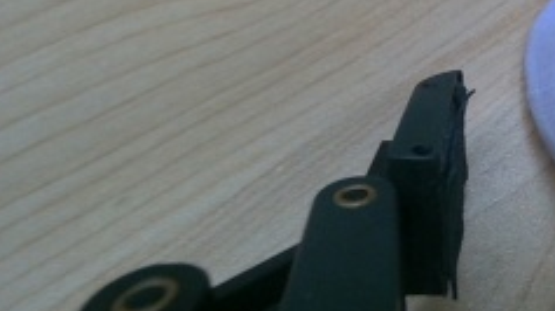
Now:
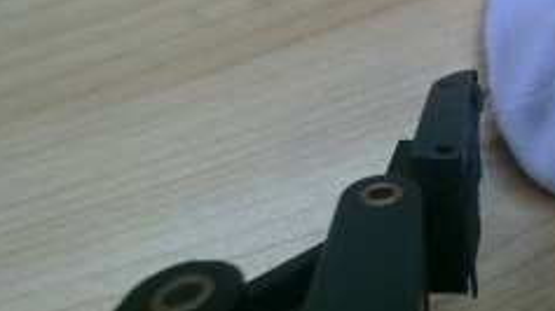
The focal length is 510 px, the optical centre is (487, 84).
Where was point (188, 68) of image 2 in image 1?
out of view
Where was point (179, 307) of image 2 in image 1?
on the gripper
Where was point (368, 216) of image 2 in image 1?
on the gripper
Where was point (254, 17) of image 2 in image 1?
out of view
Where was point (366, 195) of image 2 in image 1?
on the gripper
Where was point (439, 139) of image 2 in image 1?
on the gripper
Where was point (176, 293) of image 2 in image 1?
on the gripper
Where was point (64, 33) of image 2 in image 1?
out of view
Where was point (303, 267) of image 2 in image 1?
on the gripper
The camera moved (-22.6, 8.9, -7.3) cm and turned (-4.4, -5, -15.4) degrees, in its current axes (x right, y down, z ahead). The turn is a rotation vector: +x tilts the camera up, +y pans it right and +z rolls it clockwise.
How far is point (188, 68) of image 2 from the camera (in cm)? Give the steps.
Same point in image 1: out of view, so can't triangulate
Depth ~ 12.3 cm
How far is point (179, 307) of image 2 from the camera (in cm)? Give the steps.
Same point in image 1: it moves with the camera, so can't triangulate
Depth ~ 5.3 cm
